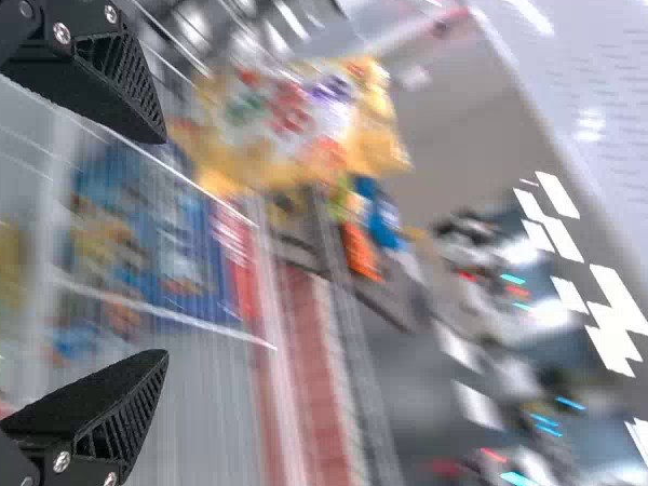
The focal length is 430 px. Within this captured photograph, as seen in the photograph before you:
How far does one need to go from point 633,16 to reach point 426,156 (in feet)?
5.67

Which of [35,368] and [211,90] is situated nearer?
[35,368]

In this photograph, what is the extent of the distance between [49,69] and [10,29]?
0.02 metres

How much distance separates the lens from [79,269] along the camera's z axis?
1.518 ft

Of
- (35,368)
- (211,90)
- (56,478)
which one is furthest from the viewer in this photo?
(211,90)

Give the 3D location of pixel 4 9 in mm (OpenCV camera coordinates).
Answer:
(-66, -48, 89)

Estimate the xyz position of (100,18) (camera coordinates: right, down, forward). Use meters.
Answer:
(-0.060, -0.060, 0.115)

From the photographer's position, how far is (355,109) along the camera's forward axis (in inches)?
19.72

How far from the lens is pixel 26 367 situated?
247mm

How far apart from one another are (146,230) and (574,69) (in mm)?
471

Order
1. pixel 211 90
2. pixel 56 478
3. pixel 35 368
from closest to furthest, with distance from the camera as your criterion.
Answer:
pixel 56 478 → pixel 35 368 → pixel 211 90

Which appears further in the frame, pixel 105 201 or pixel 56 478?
pixel 105 201

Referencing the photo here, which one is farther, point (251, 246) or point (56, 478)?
point (251, 246)

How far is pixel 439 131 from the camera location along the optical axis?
2001mm

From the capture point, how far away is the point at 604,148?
14.43 inches

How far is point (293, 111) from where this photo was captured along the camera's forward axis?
0.49m

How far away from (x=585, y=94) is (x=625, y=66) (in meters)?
0.04

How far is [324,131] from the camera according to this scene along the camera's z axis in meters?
0.49

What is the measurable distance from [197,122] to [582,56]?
1.390 ft

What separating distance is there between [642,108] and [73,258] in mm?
577

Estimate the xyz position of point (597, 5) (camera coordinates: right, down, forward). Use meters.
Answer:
(0.275, -0.239, 0.418)

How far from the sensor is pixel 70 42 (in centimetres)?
10.5

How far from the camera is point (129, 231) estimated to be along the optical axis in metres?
0.47
